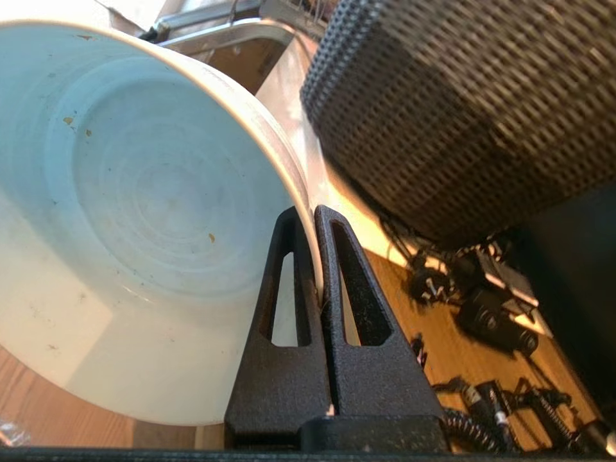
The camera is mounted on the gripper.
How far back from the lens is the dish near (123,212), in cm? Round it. approximately 16 centimetres
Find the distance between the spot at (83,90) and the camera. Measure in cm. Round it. approximately 13 centimetres
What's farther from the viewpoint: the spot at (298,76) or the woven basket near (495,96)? the spot at (298,76)
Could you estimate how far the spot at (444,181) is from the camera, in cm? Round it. approximately 43 centimetres
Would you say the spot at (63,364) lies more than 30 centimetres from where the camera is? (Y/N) N
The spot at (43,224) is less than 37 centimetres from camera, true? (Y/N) Y
